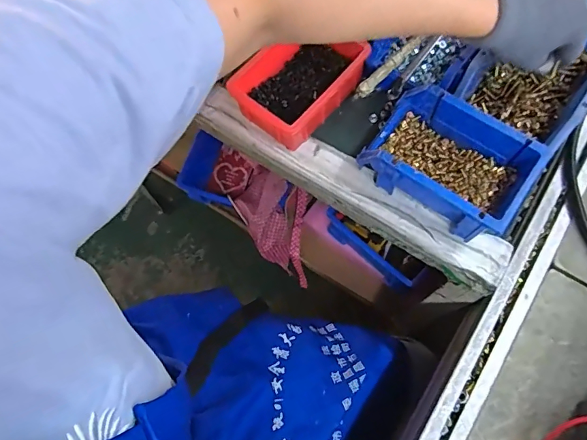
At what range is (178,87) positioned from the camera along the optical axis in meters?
0.220

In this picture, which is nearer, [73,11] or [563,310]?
[73,11]

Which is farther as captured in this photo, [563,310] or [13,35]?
[563,310]

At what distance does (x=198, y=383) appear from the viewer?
45.5 centimetres

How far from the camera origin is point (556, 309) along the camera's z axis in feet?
1.419

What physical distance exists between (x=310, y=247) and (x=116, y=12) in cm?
65.9

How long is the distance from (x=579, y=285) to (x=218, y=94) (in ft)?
1.537

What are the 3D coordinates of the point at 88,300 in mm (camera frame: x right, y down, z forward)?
(-96, 38, 206)

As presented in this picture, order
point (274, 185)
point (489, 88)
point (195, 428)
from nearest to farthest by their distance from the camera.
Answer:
point (195, 428), point (489, 88), point (274, 185)

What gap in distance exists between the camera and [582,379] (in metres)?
0.411

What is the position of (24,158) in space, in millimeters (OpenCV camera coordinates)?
(-97, -22, 161)

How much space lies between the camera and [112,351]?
218mm

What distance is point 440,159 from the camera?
0.454 meters

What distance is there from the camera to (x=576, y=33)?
35.7 centimetres

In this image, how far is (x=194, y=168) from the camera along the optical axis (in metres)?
0.792

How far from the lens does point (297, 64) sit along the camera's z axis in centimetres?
51.7

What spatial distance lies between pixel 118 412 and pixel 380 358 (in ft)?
1.358

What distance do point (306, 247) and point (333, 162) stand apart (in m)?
0.373

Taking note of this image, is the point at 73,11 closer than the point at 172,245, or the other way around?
the point at 73,11

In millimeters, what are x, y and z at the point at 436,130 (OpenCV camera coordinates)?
(161, -100, 460)

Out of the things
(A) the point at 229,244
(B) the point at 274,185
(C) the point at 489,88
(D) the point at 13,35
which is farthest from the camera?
(A) the point at 229,244

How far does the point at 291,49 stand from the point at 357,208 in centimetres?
21.4

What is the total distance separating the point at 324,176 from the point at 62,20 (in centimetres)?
32.4
